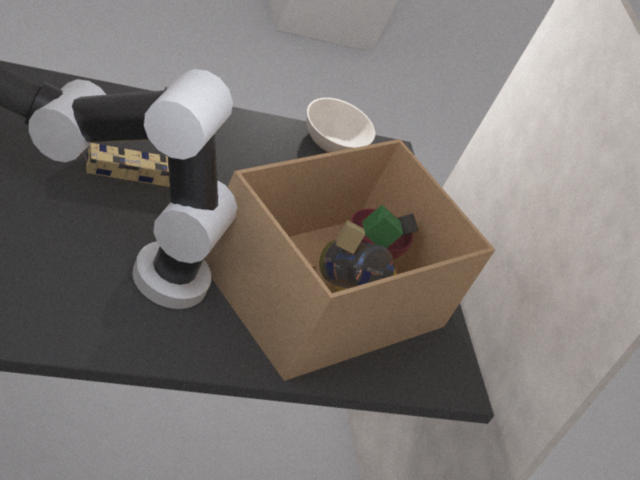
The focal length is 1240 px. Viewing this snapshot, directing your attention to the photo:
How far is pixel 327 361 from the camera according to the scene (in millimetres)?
2183

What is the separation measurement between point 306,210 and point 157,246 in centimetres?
31.4

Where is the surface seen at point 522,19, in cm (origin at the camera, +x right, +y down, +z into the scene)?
(84.2, -91.6, 514.1)

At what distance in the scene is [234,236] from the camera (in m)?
2.166

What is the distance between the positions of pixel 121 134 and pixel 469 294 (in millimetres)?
990

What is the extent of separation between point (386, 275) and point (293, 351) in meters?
0.234

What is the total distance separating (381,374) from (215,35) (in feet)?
7.383

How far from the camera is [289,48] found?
4340 mm

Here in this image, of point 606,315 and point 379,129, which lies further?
point 379,129

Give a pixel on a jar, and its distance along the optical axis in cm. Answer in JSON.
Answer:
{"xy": [355, 265], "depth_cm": 217.7}

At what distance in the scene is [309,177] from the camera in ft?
7.463

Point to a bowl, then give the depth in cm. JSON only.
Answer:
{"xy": [338, 125], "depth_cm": 270.0}

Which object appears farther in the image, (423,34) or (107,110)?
(423,34)

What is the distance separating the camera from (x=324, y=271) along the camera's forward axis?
2.251 m

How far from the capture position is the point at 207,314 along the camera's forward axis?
2179mm

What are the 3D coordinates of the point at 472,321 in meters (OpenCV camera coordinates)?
(0.332, 0.177, 2.693)

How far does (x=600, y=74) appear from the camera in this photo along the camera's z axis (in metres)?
2.374

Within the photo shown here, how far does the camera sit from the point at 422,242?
2379mm

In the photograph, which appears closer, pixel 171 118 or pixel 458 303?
pixel 171 118
